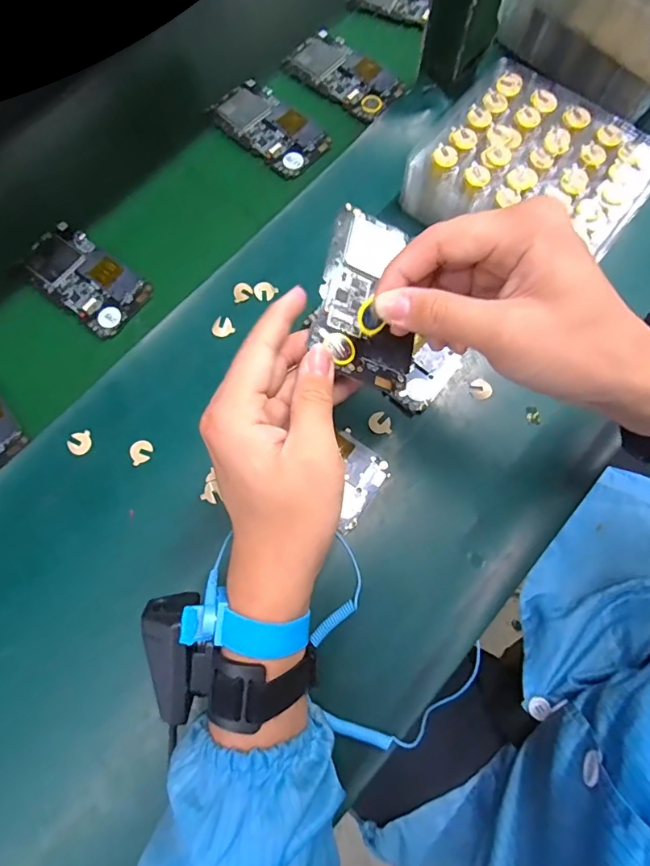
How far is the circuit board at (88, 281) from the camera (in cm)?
43.0
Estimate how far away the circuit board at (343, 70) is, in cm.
49.0
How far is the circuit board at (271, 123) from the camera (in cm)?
47.0
